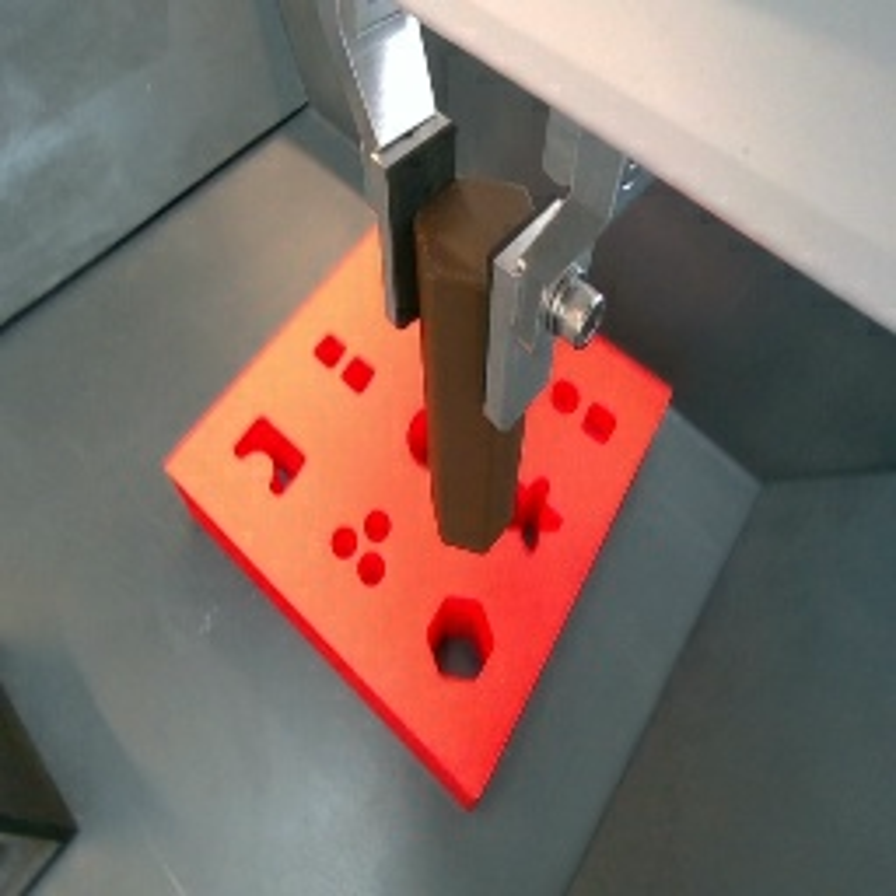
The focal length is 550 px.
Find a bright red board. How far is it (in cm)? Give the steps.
Pixel: (306, 470)
Edge pixels: (213, 412), (576, 594)
Span in the image = √((576 - 213)² + (594 - 412)²) = 406 px
Physical span ≈ 23.4 cm
Distance = focal length · physical span / span in the image = 550 · 23.4 / 406 = 31.7 cm
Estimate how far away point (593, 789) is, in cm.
30.9
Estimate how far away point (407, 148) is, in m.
0.131
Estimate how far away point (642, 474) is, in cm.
39.2
